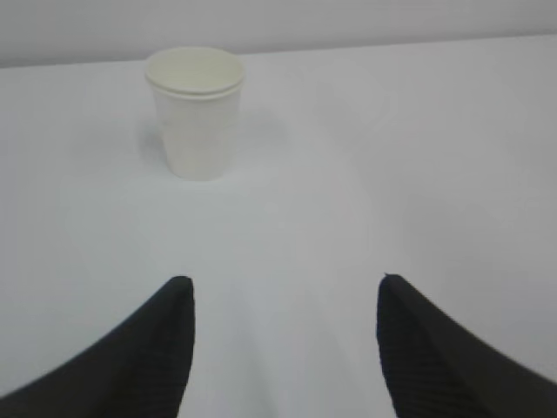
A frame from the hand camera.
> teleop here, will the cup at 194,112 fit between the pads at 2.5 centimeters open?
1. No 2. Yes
1
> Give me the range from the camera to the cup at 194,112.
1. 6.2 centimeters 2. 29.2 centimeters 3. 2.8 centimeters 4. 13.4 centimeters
2
